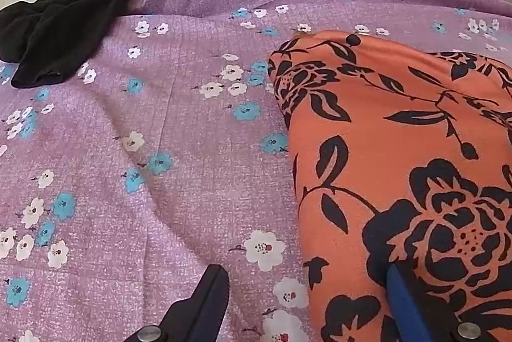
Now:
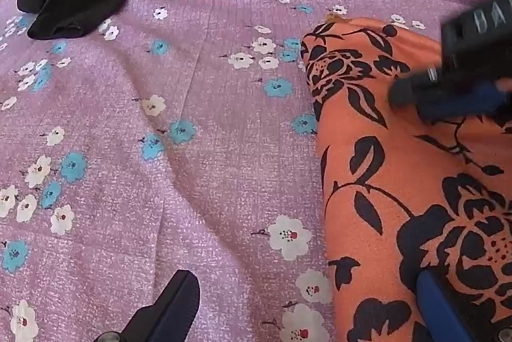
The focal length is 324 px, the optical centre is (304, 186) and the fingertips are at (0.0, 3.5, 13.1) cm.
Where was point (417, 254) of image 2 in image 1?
[384, 249]
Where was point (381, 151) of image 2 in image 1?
[345, 150]
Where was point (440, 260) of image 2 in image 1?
[408, 254]
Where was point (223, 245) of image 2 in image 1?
[202, 262]
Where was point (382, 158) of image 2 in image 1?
[346, 158]
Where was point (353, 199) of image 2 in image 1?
[320, 201]
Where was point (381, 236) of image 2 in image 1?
[346, 235]
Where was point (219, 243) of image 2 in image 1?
[199, 262]
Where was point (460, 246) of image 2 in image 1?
[428, 240]
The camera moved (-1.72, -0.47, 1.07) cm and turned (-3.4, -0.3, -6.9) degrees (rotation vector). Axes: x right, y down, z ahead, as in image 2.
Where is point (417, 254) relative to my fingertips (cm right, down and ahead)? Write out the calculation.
Same point in image 1: (384, 249)
Lens distortion: too large to triangulate
Estimated depth ≈ 11.4 cm
Right of the camera ≈ 4.2 cm
Down from the camera ≈ 2.5 cm
Offset = (right, down, depth) - fingertips = (4.2, 2.5, 11.4) - (0.0, 3.5, 13.1) = (4.2, -1.0, -1.7) cm
Is that point where the fingertips would close? maybe
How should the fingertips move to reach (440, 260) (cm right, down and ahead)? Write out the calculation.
Same point in image 1: (408, 254)
Lens distortion: too large to triangulate
Estimated depth ≈ 11.1 cm
Right of the camera ≈ 5.1 cm
Down from the camera ≈ 2.8 cm
Offset = (right, down, depth) - fingertips = (5.1, 2.8, 11.1) - (0.0, 3.5, 13.1) = (5.1, -0.7, -2.0) cm
Is that point where the fingertips would close? no
